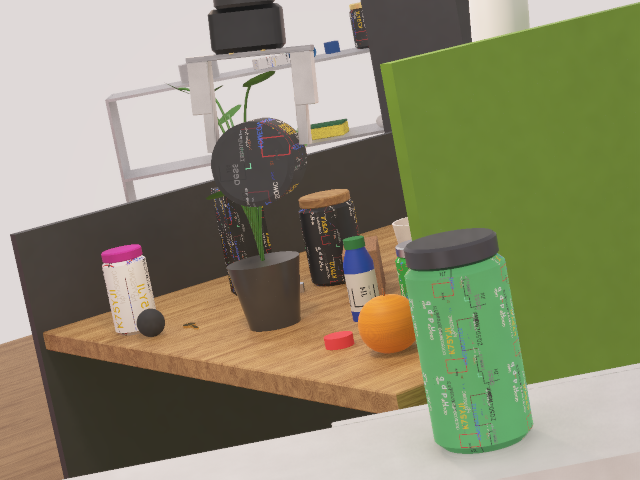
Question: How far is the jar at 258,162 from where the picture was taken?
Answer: 1.71 m.

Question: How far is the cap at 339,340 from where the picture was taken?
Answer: 2.20 m.

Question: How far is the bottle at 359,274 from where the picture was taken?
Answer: 2.33 m.

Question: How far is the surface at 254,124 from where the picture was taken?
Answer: 1.71 m.

